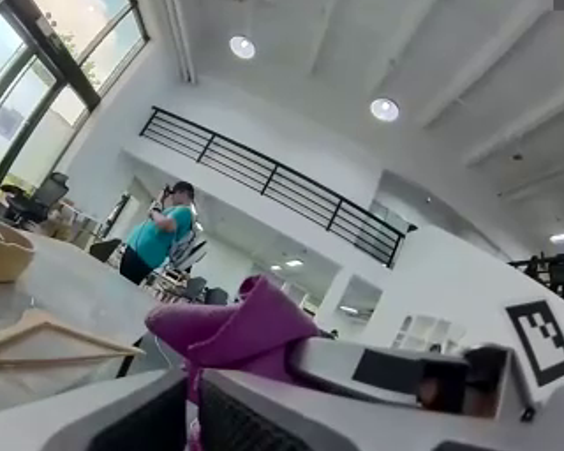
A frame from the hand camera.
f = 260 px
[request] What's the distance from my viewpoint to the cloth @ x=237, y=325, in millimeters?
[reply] The cloth @ x=237, y=325 sits 145 millimeters from the camera.
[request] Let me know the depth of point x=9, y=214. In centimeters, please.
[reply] From the viewpoint of this photo, point x=9, y=214 is 244.0 centimeters away.
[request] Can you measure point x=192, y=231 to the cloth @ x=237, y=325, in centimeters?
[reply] A straight line from point x=192, y=231 to the cloth @ x=237, y=325 would be 248.2 centimeters long.
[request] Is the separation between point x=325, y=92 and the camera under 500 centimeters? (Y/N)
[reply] N
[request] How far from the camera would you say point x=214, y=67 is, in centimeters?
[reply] Along the camera's viewing axis, point x=214, y=67 is 593.3 centimeters out.
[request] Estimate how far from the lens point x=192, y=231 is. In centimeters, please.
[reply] From the lens, point x=192, y=231 is about 248.6 centimeters away.
